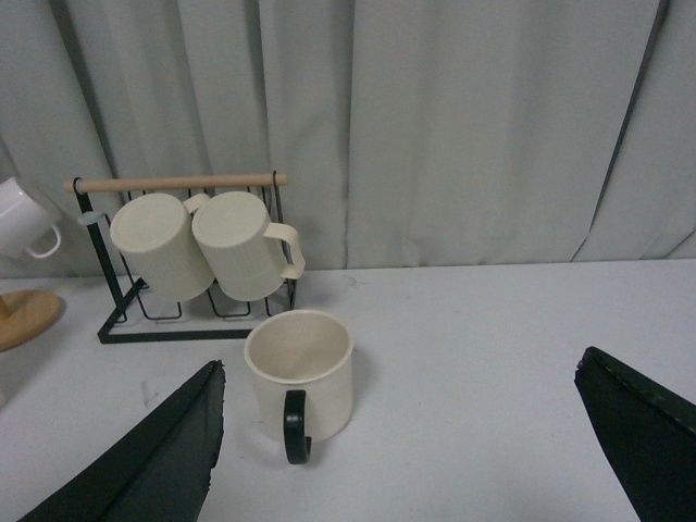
Question: Estimate the camera's range to the point at column 355, row 446.
A) 381 millimeters
B) 69 millimeters
C) 215 millimeters
D) 122 millimeters
Answer: A

Question: Guess how far the point at column 645, row 368 is from the lens.
A) 454 millimeters
B) 997 millimeters
Answer: A

Question: Need depth of the point at column 261, row 114 from the camera.
A) 711 millimeters
B) 487 millimeters
C) 1038 millimeters
Answer: B

